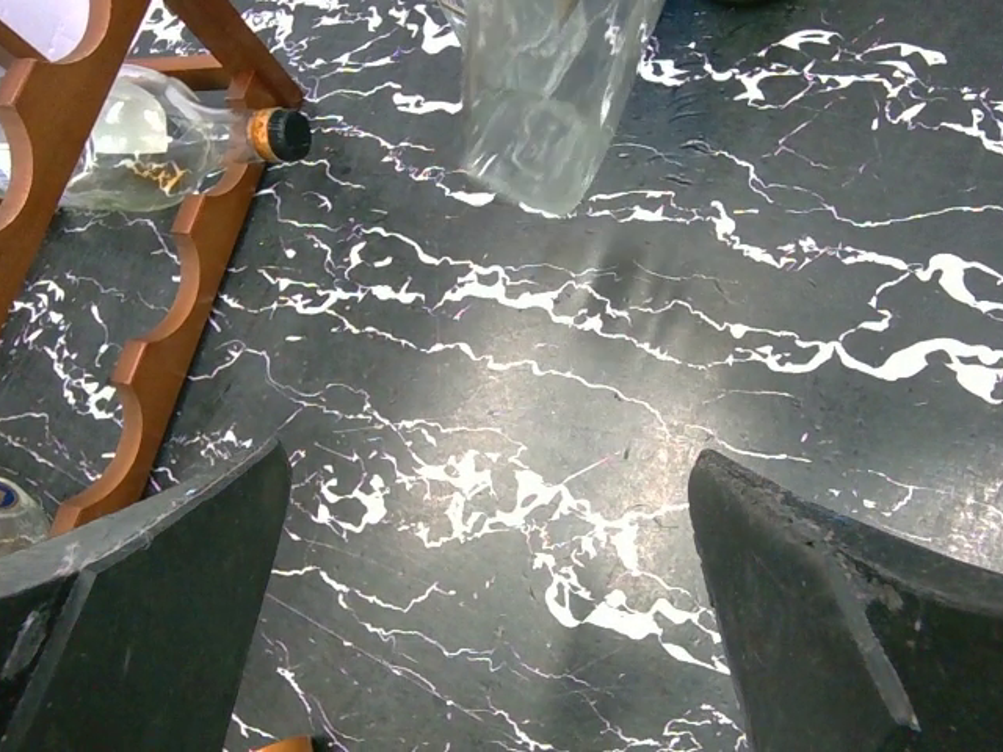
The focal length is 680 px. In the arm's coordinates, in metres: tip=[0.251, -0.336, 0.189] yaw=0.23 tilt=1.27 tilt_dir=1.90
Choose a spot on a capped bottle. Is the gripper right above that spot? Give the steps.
Capped bottle: pixel (140, 141)
Where the gripper would land: (604, 557)
Gap right in the picture ≈ -0.295 m
Gap up in the picture ≈ 0.283 m
Picture right, in the arm's axes = (cos(yaw), sin(yaw)) = (cos(0.23), sin(0.23)) = (0.974, 0.228)
Picture up, in the arm's axes = (-sin(yaw), cos(yaw)) = (-0.228, 0.974)
Move = gap right × picture right + gap up × picture up = -0.295 × (0.974, 0.228) + 0.283 × (-0.228, 0.974) = (-0.352, 0.208) m
New position = tip + move = (0.251, -0.336) + (-0.352, 0.208) = (-0.101, -0.128) m
Distance to move = √((-0.352)² + 0.208²) = 0.409 m
Lined up (within 0.02 m)? 0.409 ≥ 0.02, so no
